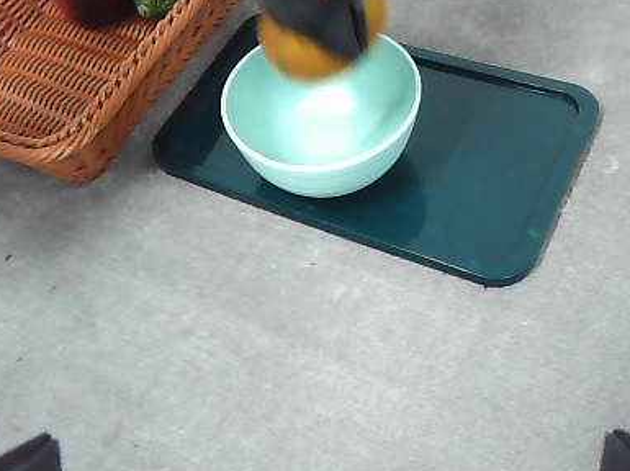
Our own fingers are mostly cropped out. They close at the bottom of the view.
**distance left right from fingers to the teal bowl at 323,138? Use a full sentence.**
The side offset from the fingertips to the teal bowl at 323,138 works out to 0.005 m to the left.

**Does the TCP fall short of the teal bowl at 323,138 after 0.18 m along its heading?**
Yes

